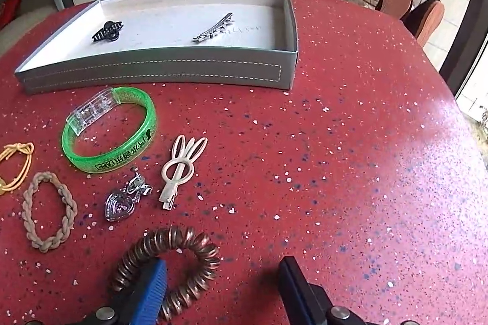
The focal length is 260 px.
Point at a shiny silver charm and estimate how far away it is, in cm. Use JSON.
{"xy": [121, 202], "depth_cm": 14.4}
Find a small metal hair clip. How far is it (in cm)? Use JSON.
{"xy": [112, 29], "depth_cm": 24.6}
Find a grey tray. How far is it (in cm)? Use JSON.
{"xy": [257, 52], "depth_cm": 16.4}
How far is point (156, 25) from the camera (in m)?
0.262
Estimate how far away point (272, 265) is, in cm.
12.8
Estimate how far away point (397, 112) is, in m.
0.179
